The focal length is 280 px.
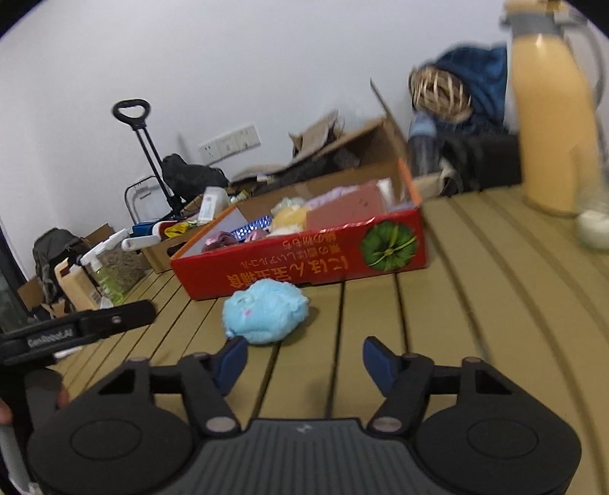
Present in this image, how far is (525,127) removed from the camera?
10.29 inches

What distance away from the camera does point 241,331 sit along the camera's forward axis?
0.251m

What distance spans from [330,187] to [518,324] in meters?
0.378

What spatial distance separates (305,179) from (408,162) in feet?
0.780

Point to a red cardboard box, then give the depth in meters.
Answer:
[305, 259], 0.303 meters

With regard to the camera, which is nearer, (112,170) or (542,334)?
(542,334)

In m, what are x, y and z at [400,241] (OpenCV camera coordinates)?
(0.094, -0.033, 0.267)

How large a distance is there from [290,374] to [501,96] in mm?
903

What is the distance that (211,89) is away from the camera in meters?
0.870

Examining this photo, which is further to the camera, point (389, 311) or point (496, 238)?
point (496, 238)

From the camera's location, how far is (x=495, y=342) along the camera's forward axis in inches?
6.80

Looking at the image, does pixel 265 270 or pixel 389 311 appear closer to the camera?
pixel 389 311

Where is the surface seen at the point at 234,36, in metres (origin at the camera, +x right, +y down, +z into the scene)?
(-0.262, -0.878, 0.740)

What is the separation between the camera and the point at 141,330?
37.7 centimetres

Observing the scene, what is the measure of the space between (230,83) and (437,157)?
31.53 inches

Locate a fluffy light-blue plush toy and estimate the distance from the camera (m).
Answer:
(267, 310), 0.251 m

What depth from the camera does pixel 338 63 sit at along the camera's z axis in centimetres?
76.3

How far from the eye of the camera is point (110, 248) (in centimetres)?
51.6

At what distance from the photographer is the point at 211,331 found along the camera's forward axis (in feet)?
1.021
